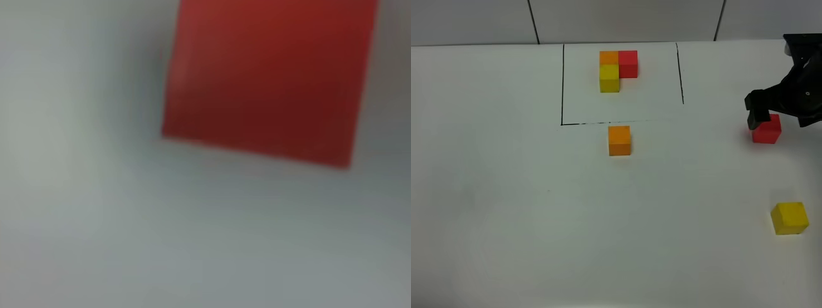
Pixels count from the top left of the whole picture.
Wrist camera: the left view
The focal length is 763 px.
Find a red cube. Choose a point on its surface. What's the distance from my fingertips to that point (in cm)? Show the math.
Where the fingertips would meet: at (221, 271), depth ≈ 12.0 cm
Red cube: at (272, 54), depth ≈ 15.2 cm
Forward = object depth − fingertip depth = 15.2 − 12.0 = 3.2 cm
Right of the fingertips ≈ 1.1 cm
Down from the fingertips ≈ -3.5 cm
Total distance = √(forward² + right² + down²) = √(3.2² + 1.1² + (-3.5)²) = 4.9 cm
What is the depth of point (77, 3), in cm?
19.4
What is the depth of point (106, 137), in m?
0.197
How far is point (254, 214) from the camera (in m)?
0.197
